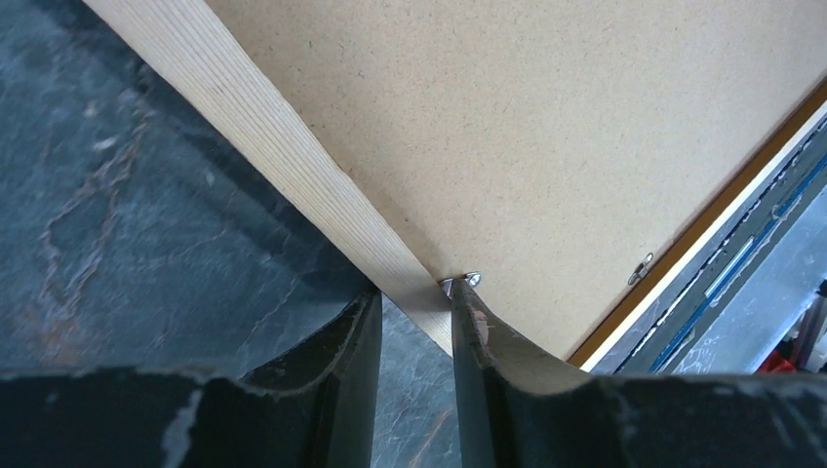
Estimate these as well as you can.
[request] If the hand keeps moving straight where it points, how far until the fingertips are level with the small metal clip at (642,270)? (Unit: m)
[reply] 0.062 m.
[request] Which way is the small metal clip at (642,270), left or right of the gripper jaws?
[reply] Right.
